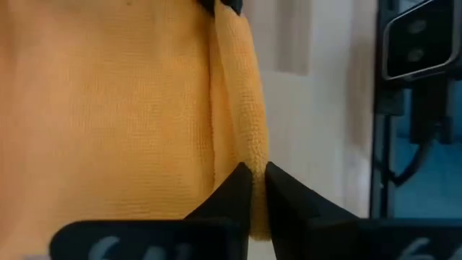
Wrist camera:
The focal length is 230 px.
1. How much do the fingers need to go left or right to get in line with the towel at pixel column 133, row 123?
left by 0.071 metres
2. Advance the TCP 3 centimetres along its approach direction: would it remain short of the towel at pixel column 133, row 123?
yep
